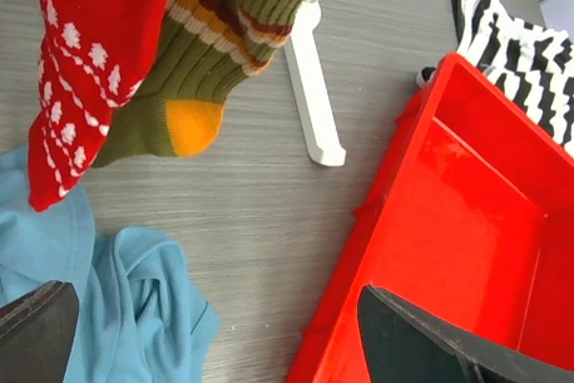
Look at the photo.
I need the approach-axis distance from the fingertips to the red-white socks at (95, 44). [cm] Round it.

11 centimeters.

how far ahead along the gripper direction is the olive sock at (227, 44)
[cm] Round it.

16 centimeters.

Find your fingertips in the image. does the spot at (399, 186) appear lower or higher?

Higher.

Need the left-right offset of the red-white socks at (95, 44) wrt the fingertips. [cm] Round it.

Left: 5 centimeters.

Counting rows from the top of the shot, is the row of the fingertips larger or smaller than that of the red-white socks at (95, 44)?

Larger.

